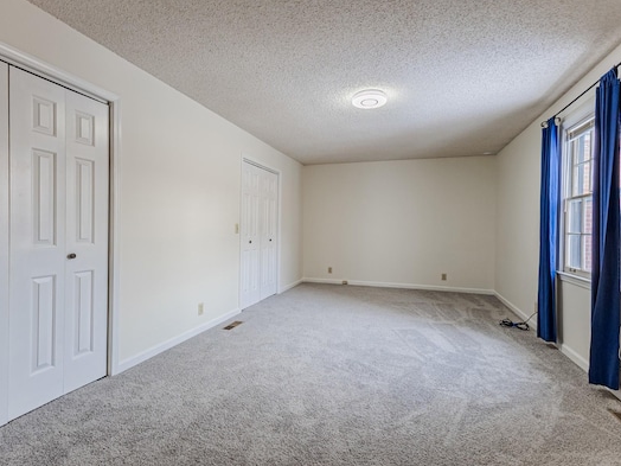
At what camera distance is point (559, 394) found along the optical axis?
2.54m

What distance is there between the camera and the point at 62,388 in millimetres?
2268

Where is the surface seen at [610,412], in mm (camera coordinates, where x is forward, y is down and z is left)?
(2309, 1154, -1931)

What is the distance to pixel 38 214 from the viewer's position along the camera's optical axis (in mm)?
2099

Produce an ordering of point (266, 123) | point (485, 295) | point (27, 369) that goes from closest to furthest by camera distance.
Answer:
point (27, 369)
point (266, 123)
point (485, 295)

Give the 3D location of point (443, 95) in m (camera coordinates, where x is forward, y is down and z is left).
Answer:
(3.44, -1.37, -1.32)

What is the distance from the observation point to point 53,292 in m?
2.21

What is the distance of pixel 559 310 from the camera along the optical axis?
139 inches

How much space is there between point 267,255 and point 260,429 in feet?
12.3

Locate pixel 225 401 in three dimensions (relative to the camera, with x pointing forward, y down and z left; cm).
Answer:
(230, 114, 58)

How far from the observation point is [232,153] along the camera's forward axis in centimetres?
440

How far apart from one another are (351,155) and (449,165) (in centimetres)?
184

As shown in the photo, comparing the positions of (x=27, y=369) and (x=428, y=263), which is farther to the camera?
(x=428, y=263)

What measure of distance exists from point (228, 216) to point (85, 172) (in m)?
2.01

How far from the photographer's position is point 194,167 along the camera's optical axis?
3609 mm

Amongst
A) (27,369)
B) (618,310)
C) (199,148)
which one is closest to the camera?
(27,369)

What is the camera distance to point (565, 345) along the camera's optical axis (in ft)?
11.0

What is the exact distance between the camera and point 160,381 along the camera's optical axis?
255cm

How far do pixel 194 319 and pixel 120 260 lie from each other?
4.08ft

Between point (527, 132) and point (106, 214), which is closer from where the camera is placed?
point (106, 214)

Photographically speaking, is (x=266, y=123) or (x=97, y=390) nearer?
(x=97, y=390)

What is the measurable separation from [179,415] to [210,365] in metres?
0.76

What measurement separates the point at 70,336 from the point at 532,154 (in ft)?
16.8
